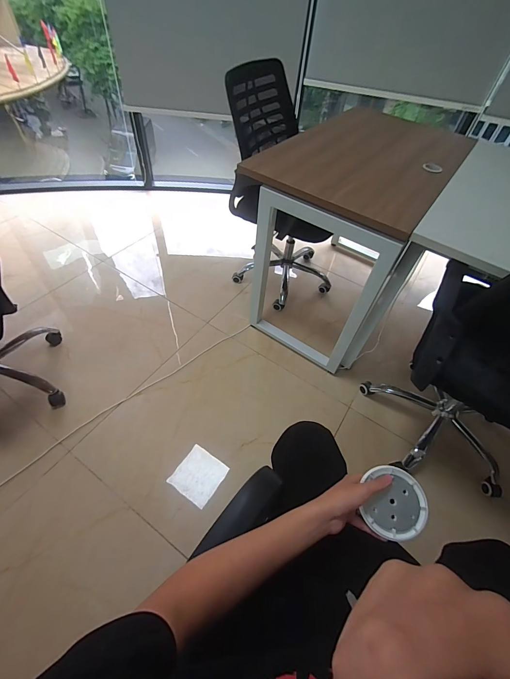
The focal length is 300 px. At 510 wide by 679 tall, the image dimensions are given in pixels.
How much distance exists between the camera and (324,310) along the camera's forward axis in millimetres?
1857

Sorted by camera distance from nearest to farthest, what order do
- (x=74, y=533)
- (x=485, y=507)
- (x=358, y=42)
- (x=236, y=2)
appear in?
(x=74, y=533), (x=485, y=507), (x=236, y=2), (x=358, y=42)

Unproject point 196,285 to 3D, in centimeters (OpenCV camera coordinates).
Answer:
(-36.4, -33.7, 186.6)

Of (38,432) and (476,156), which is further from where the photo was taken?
(476,156)

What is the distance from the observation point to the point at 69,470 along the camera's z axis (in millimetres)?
1126

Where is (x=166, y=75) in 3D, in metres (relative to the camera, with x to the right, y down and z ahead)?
(-0.570, -1.699, 1.927)

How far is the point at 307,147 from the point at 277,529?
1.237 meters

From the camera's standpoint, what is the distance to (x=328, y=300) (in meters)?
1.841

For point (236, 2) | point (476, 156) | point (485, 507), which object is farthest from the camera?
point (236, 2)

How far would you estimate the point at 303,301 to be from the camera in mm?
1858

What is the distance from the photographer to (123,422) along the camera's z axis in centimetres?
124.8

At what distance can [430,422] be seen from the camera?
1242 mm

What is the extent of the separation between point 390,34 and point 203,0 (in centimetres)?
115.5

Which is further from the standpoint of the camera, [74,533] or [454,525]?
[454,525]

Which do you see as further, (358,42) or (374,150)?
(358,42)

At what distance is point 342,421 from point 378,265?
2.212 ft

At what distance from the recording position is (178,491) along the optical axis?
1091 mm

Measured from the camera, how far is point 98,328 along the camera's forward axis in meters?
1.622

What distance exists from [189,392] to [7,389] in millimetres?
741

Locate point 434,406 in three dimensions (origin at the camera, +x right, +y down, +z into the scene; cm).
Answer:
(75.0, 28.0, 125.0)

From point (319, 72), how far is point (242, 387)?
2.261 m

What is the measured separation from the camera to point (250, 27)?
173.7 centimetres

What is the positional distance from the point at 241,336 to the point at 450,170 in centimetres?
112.0
